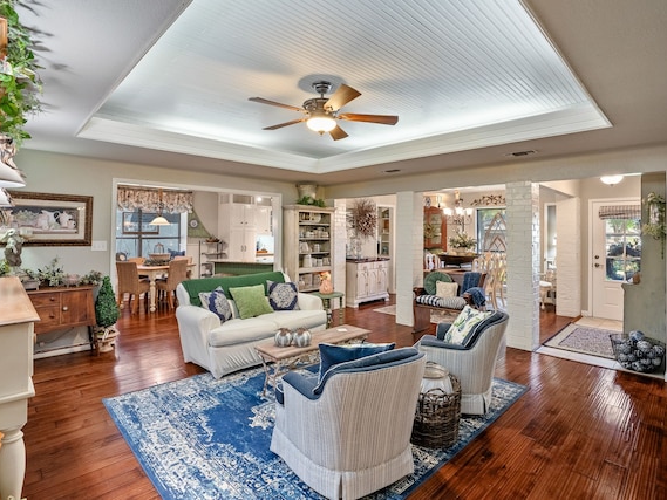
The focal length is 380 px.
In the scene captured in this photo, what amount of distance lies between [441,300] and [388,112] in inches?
107

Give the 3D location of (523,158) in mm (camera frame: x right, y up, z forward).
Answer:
(2300, 1107, 4540)

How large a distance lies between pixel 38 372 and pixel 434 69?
4734mm

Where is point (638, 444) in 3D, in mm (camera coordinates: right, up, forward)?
(2103, -1341, 2581)

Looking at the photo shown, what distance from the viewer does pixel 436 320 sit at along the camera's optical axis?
6.46 meters

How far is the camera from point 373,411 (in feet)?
6.29

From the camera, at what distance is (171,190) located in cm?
862

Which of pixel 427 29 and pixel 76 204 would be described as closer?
pixel 427 29

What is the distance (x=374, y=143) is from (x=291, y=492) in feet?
13.8

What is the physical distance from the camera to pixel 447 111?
12.4ft

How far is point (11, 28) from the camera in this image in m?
1.68

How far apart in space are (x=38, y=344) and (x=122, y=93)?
313 cm

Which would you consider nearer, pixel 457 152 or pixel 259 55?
pixel 259 55

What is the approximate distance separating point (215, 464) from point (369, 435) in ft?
3.44

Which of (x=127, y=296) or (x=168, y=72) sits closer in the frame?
(x=168, y=72)

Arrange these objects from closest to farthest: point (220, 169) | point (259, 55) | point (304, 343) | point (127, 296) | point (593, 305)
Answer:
point (259, 55) < point (304, 343) < point (220, 169) < point (593, 305) < point (127, 296)

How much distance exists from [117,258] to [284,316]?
562 centimetres

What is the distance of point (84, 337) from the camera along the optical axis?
470 centimetres

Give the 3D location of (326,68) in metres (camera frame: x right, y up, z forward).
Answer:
(-0.05, 1.37, 2.85)

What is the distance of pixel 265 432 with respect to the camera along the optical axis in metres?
2.69

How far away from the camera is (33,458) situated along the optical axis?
2.41 meters

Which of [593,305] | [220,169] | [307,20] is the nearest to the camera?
[307,20]

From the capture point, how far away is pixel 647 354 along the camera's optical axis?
12.6 ft
